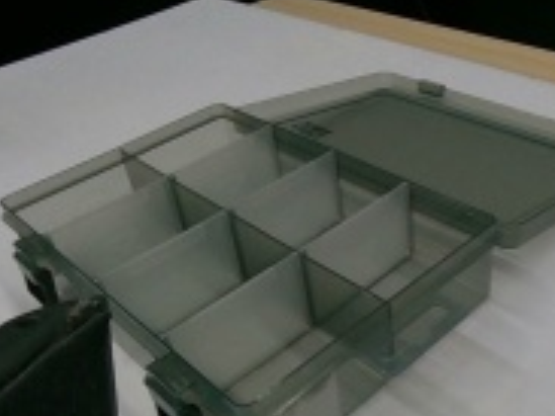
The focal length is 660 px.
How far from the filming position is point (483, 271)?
0.26 metres

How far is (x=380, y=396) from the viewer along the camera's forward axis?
243 millimetres

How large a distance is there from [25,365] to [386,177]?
0.24 meters

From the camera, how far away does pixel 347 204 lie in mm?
336

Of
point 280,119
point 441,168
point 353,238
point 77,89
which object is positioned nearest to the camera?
point 353,238

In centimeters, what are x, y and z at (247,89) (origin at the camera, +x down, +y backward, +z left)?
(-8.8, -51.3, 2.1)

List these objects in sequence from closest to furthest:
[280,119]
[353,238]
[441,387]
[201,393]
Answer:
1. [201,393]
2. [441,387]
3. [353,238]
4. [280,119]

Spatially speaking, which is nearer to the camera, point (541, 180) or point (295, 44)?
point (541, 180)

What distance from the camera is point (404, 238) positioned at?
0.30 m

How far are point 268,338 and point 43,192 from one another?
0.483 feet

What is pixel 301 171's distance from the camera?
0.31 m

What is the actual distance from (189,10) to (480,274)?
1.748 feet

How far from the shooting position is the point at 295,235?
32.5cm

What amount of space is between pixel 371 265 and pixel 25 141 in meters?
0.31

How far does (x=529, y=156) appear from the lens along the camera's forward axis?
36.0 centimetres

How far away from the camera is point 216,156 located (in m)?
0.34

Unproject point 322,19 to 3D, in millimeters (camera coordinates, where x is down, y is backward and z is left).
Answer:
(-188, -682, -48)

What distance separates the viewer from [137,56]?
616 mm

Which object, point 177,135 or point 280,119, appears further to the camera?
point 280,119

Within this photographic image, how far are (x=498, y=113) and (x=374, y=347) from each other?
0.795ft

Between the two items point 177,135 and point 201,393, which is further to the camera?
point 177,135

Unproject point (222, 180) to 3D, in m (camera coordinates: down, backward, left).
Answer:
(-0.014, -0.348, 0.027)

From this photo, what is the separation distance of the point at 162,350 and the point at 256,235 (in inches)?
2.77
